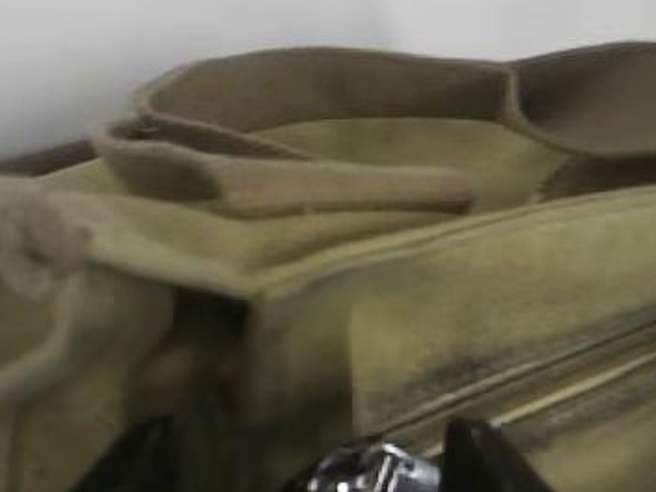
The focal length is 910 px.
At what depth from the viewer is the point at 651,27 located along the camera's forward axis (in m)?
0.471

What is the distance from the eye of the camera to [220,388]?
0.131 m

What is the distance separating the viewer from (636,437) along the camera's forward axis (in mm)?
183

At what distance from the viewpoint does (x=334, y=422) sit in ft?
0.453

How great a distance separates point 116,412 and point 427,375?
5.1 cm

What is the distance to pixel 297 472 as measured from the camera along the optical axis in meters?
0.136

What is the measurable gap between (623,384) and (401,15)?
0.237 m

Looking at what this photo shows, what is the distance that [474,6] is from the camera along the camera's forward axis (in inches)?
16.00

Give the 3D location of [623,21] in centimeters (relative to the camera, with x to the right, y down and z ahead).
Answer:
(14.5, -11.1, 46.0)

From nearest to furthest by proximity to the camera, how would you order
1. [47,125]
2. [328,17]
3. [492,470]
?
[492,470], [47,125], [328,17]

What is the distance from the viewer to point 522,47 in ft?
1.376

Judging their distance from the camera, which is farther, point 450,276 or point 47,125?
point 47,125

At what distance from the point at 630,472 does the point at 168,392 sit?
0.324ft

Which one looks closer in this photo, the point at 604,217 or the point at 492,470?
the point at 492,470

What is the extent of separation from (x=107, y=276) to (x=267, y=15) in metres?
0.252

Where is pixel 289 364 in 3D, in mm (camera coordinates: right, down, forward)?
(-5, 17, 128)

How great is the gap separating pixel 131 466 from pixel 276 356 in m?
0.031

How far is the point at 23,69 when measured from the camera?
295mm

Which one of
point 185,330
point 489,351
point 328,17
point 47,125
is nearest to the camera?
point 185,330

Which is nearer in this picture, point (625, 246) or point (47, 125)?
point (625, 246)

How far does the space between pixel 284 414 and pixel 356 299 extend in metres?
0.020

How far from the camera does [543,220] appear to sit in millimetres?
152

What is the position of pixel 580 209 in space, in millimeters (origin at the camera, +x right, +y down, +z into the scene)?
(42, -6, 157)
